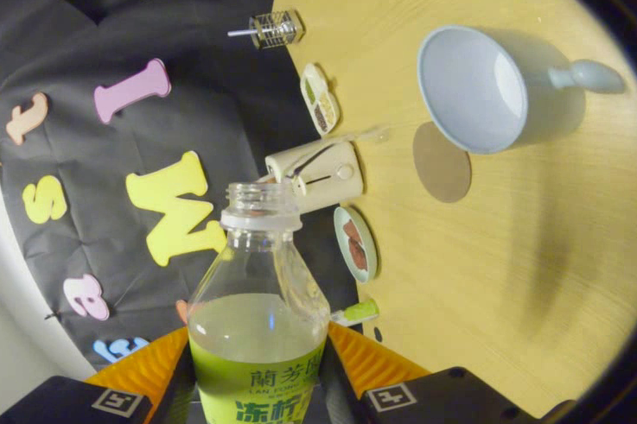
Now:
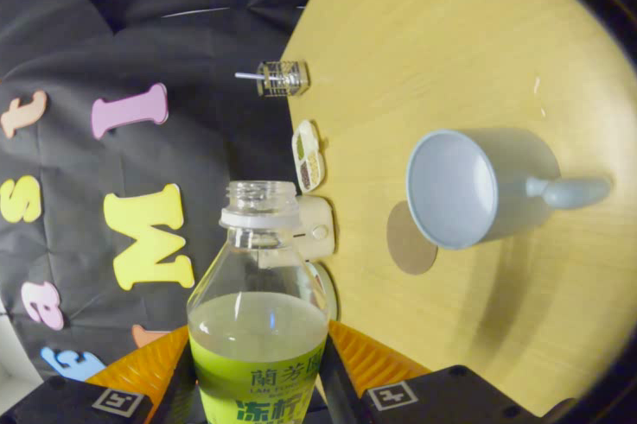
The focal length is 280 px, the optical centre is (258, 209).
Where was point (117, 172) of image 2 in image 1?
[133, 151]
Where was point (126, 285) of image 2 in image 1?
[163, 261]
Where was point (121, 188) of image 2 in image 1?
[140, 166]
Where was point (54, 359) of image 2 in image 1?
[107, 351]
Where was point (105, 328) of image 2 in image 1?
[150, 309]
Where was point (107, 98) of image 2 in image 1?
[106, 83]
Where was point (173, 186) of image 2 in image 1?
[191, 154]
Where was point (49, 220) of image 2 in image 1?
[76, 213]
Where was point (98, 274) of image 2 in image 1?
[134, 255]
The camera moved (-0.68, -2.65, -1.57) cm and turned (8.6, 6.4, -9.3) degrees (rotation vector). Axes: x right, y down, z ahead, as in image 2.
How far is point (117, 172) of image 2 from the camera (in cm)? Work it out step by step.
In image 1: (133, 151)
Lens distortion: too large to triangulate
Depth ≈ 80.0 cm
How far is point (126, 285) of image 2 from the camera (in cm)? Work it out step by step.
In image 1: (163, 261)
Lens distortion: too large to triangulate
Depth ≈ 82.2 cm
